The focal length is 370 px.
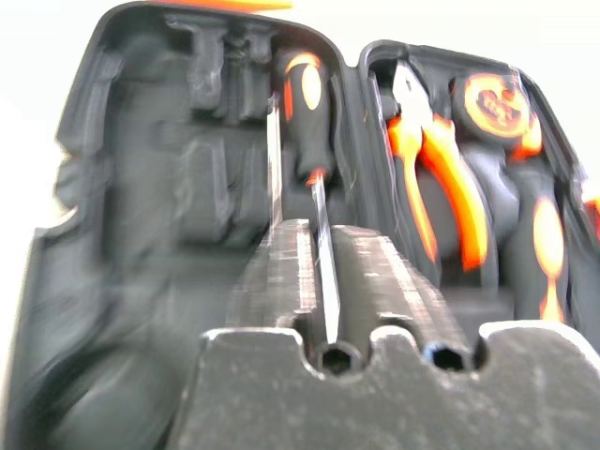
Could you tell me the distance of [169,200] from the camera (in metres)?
0.17

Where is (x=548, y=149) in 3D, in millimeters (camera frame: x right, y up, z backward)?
(163, 46, -233)

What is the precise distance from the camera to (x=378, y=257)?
7.5 centimetres

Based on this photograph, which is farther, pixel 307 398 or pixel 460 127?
pixel 460 127

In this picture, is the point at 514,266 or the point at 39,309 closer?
the point at 39,309

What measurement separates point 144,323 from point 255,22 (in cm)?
17.8

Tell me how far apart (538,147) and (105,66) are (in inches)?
10.11

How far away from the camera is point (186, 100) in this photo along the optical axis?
7.95 inches

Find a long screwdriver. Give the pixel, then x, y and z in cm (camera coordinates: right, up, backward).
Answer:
[315,187], at (1.1, 1.8, -18.8)

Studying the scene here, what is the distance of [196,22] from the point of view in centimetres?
21.1

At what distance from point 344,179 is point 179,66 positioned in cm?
11.7

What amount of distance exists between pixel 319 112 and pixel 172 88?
0.08 meters

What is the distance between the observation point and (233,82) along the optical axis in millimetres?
214

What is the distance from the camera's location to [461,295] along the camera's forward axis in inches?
6.88

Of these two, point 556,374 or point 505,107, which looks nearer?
point 556,374

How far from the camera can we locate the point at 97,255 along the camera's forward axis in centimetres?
14.5

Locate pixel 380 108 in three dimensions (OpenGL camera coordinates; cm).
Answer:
(5.0, 6.5, -21.1)

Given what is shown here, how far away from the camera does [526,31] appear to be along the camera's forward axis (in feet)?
1.19
